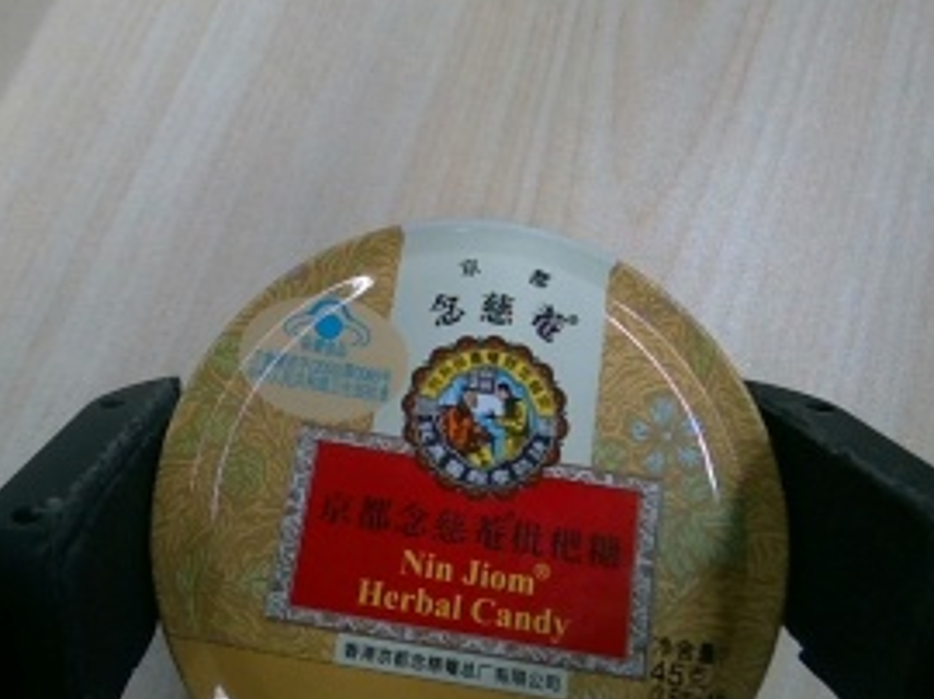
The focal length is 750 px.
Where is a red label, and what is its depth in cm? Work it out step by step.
Pixel: (503, 569)
Opposite edges: (302, 523), (630, 575)
Span in pixels = √((630 − 302)² + (575 − 523)²) = 332 px
Actual span ≈ 3.3 cm
Depth = focal length × actual span ÷ span in pixels = 750 × 3.3 ÷ 332 = 7.5 cm
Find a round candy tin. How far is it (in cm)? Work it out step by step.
Pixel: (472, 503)
Opposite edges: (157, 506), (780, 506)
Span in pixels = 780 − 157 = 623 px
Actual span ≈ 6.5 cm
Depth = focal length × actual span ÷ span in pixels = 750 × 6.5 ÷ 623 = 7.8 cm
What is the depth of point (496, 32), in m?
0.129
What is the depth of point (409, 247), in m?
0.082
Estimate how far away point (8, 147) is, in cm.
12.2
